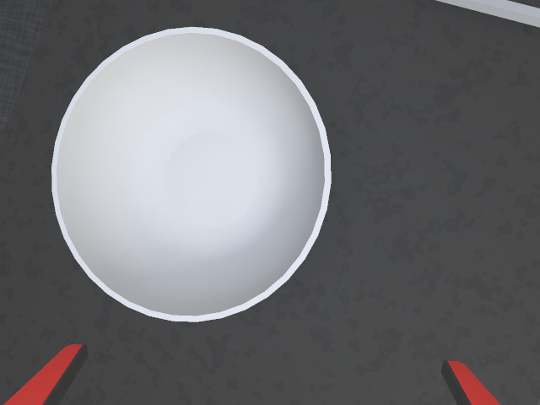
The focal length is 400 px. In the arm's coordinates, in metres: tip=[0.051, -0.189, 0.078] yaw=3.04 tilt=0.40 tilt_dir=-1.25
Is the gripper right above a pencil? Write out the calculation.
Pencil: pixel (502, 9)
Where the gripper would land: (305, 276)
Gap right in the image: about 0.098 m
Gap up in the image: about 0.149 m
Image right, in the arm's axes = (cos(yaw), sin(yaw)) = (cos(3.04), sin(3.04)) = (-0.995, 0.101)
Image up, in the arm's axes = (-sin(yaw), cos(yaw)) = (-0.101, -0.995)
Move = gap right * image right + gap up * image up = 0.098 * (-0.995, 0.101) + 0.149 * (-0.101, -0.995) = (-0.113, -0.138) m
Goal = tip + move = (0.051, -0.189) + (-0.113, -0.138) = (-0.062, -0.327) m
Length of the move = sqrt((-0.113)^2 + (-0.138)^2) = 0.178 m
Lined up (within 0.02 m)? 0.178 >= 0.02, so no
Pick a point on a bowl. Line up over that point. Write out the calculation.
Bowl: pixel (191, 174)
Where the gripper would land: (305, 276)
Gap right in the image: about -0.072 m
Gap up in the image: about 0.058 m
Image right, in the arm's axes = (cos(yaw), sin(yaw)) = (cos(3.04), sin(3.04)) = (-0.995, 0.101)
Image up, in the arm's axes = (-sin(yaw), cos(yaw)) = (-0.101, -0.995)
Move = gap right * image right + gap up * image up = -0.072 * (-0.995, 0.101) + 0.058 * (-0.101, -0.995) = (0.066, -0.065) m
Goal = tip + move = (0.051, -0.189) + (0.066, -0.065) = (0.117, -0.254) m
Length of the move = sqrt(0.066^2 + (-0.065)^2) = 0.093 m
Lined up to begin with (within 0.02 m)? 0.093 >= 0.02, so no
